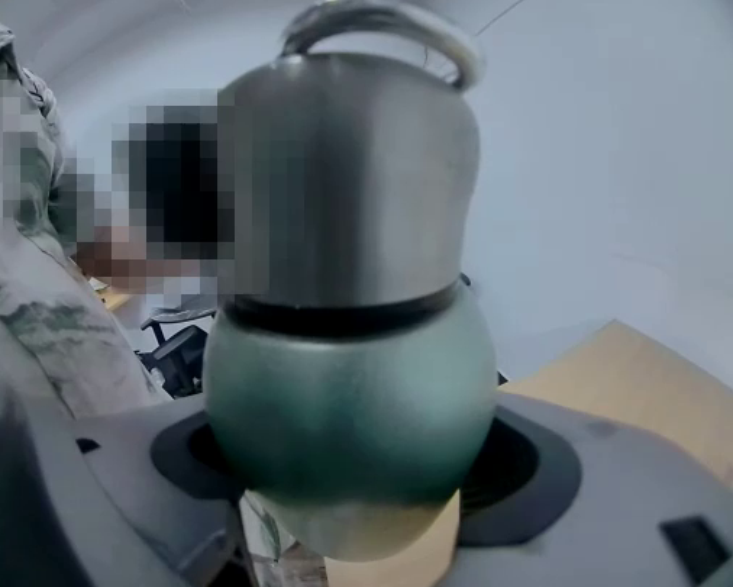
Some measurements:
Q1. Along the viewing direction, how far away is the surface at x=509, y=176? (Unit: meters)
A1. 0.964 m

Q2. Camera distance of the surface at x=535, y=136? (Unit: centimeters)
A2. 73.3 cm

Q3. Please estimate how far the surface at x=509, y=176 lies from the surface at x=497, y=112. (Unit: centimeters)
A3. 36.5 cm

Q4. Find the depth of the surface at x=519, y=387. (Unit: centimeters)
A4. 41.6 cm

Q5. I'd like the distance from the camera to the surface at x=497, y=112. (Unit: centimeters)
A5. 86.9 cm

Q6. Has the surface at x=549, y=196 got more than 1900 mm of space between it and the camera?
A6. no

